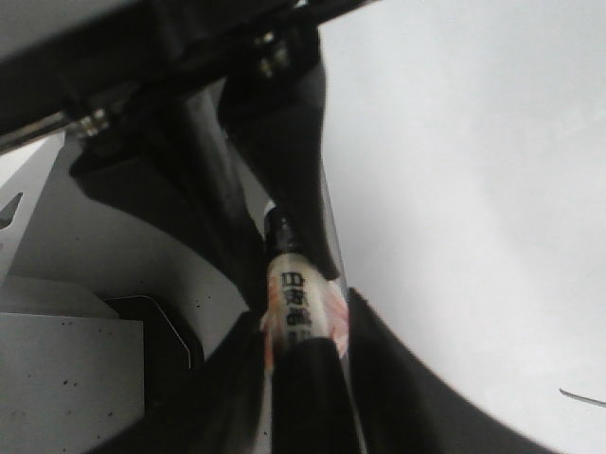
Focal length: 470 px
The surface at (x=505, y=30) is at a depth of 35.6 centimeters.
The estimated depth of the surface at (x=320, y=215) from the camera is 13.9 centimeters.
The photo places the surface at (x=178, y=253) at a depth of 115.2 centimeters.
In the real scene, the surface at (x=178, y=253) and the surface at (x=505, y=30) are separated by 94.7 centimeters, point to point.
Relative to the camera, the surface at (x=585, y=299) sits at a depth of 28.6 centimeters.
